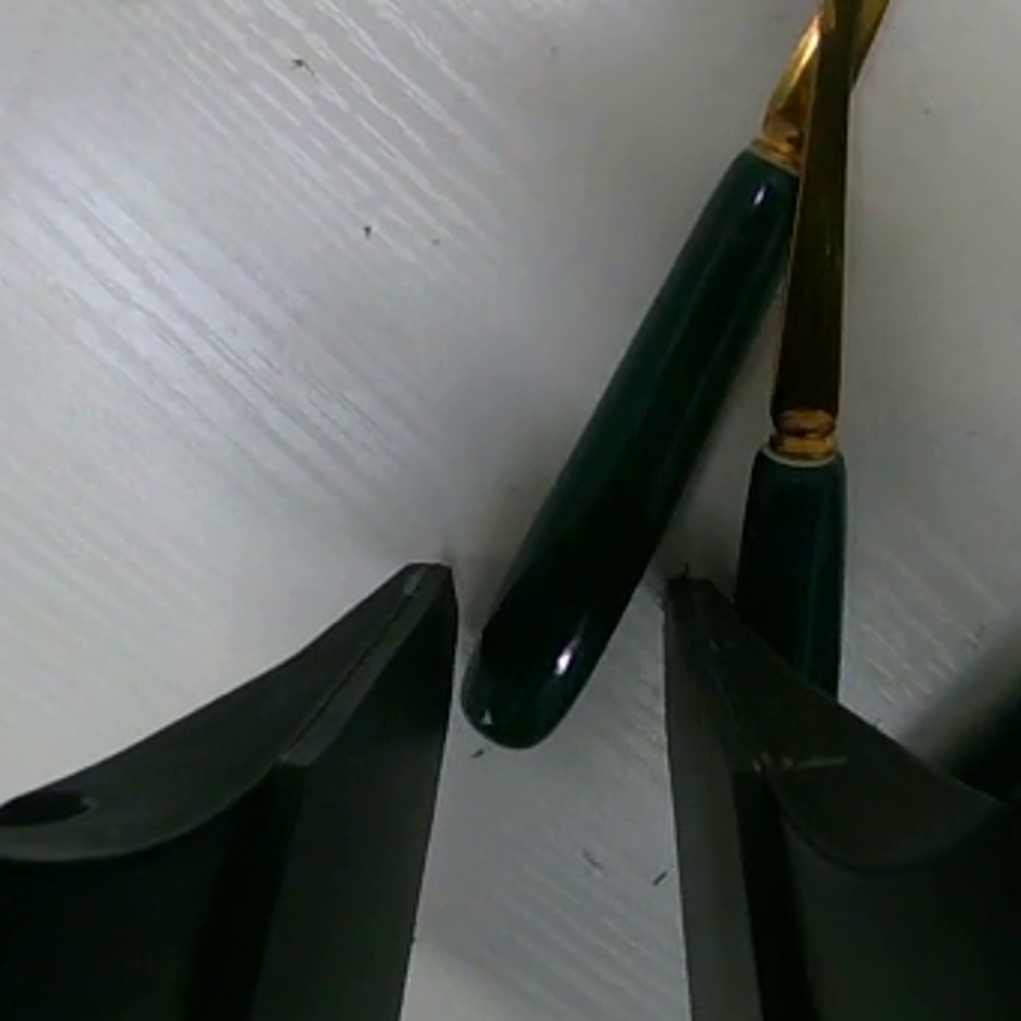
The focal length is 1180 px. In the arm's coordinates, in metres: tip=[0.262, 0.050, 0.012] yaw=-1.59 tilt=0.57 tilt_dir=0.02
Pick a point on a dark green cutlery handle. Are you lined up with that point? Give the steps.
Dark green cutlery handle: at (642, 441)
Going straight down, the gripper lands at: (547, 597)
Error right in the picture ≈ 0.012 m
Error up in the picture ≈ 0.022 m
Picture right, in the arm's axes = (cos(yaw), sin(yaw)) = (cos(-1.59), sin(-1.59)) = (-0.019, -1.000)
Picture up, in the arm's axes = (-sin(yaw), cos(yaw)) = (1.000, -0.019)
Move = error right × picture right + error up × picture up = 0.012 × (-0.019, -1.000) + 0.022 × (1.000, -0.019) = (0.022, -0.012) m
New position = tip + move = (0.262, 0.050) + (0.022, -0.012) = (0.284, 0.038) m
Length of the move = √(0.022² + (-0.012)²) = 0.025 m
Lined up (within 0.02 m)? 0.025 ≥ 0.02, so no
